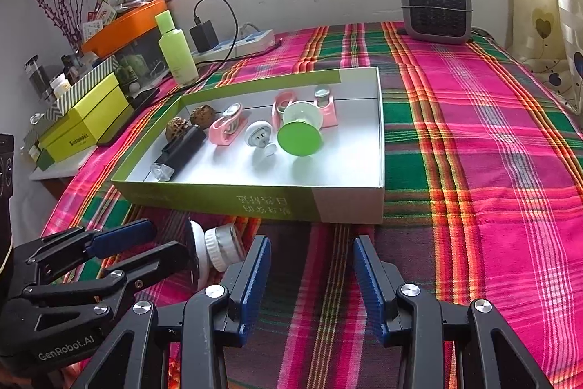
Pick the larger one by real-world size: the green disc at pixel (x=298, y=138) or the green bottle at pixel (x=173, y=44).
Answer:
The green bottle.
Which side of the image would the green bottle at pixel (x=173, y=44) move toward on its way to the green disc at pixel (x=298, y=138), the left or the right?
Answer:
Right.
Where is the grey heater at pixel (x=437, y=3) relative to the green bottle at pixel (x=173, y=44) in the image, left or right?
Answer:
Right.
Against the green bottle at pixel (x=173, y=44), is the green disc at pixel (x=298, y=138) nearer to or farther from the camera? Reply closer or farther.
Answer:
Closer.
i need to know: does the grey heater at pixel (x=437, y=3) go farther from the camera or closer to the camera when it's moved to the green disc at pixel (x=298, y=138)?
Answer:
Closer.
